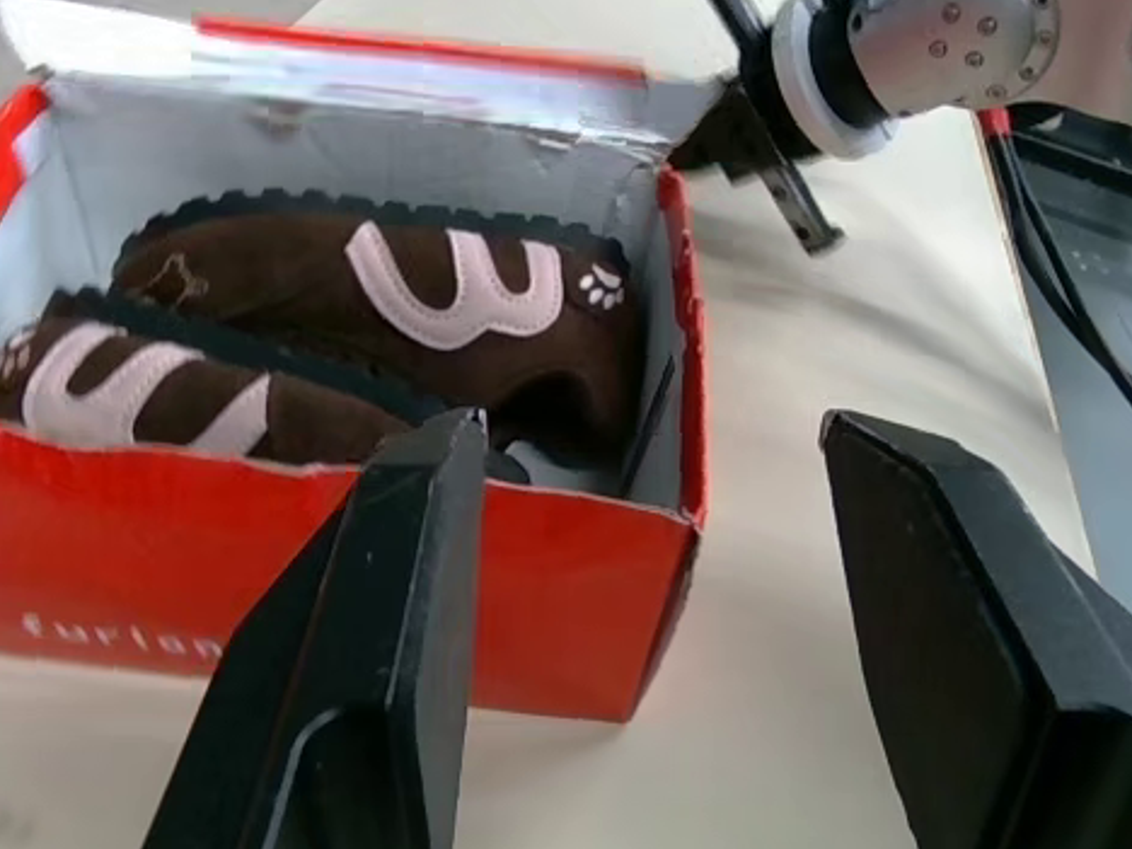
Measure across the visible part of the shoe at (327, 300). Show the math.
Actual size: about 14.5 cm
Edges: (117, 267), (643, 351)
Size in the image = sqrt((643 - 117)^2 + (351 - 267)^2) = 533 px
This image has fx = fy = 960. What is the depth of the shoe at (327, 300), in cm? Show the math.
Distance = focal length * actual size / size in the image = 960 * 14.5 / 533 = 26.1 cm
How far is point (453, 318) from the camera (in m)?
0.250
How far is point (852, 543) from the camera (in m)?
0.096
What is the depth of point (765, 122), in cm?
33.5
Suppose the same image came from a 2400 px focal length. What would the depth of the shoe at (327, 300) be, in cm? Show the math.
Distance = focal length * actual size / size in the image = 2400 * 14.5 / 533 = 65.3 cm
